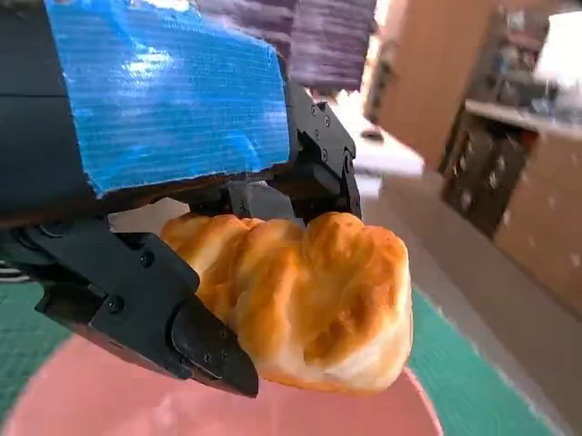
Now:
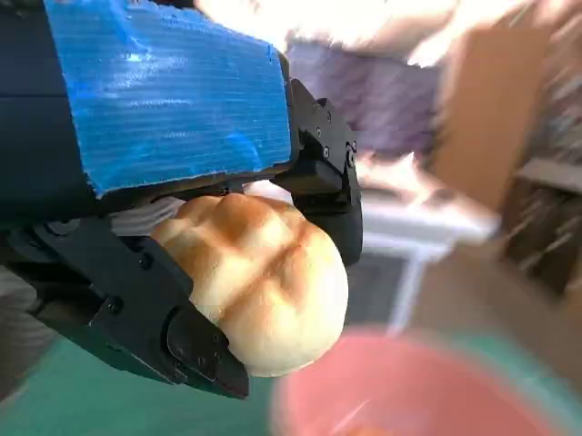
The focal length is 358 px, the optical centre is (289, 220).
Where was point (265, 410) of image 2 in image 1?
hidden
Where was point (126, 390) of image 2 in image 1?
out of view
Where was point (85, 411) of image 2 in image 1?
out of view
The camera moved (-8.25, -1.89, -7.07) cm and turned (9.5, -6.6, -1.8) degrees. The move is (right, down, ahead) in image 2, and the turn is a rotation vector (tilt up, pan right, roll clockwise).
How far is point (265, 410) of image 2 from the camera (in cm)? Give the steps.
In image 1: hidden, so can't triangulate
Depth by eye ≈ 34.1 cm
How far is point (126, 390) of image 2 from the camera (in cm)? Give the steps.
In image 1: out of view, so can't triangulate
Depth by eye ≈ 33.7 cm
